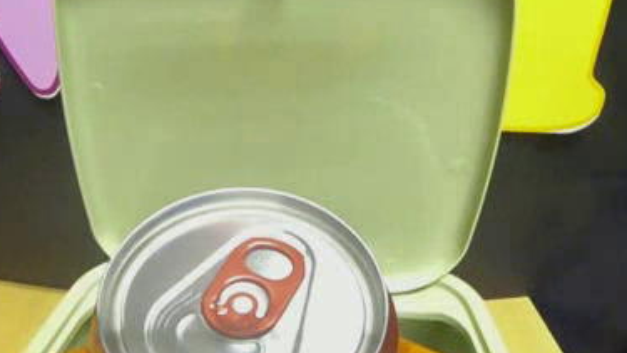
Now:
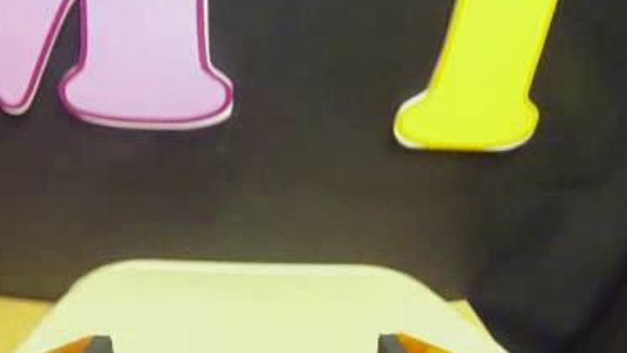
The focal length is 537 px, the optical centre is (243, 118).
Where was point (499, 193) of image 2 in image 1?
[563, 181]
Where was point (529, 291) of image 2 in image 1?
[591, 289]
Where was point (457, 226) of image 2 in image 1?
[517, 217]
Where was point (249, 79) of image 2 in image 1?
hidden
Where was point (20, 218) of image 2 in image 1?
[60, 206]
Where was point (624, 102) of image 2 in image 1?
out of view
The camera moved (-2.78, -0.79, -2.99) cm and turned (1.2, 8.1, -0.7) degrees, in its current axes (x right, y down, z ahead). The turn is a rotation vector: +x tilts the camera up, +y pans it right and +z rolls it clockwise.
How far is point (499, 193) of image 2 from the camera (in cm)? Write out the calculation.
Same point in image 1: (563, 181)
Lens distortion: too large to triangulate
Estimated depth ~ 52.2 cm
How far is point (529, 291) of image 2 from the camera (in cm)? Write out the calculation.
Same point in image 1: (591, 289)
Lens distortion: too large to triangulate
Estimated depth ~ 59.7 cm
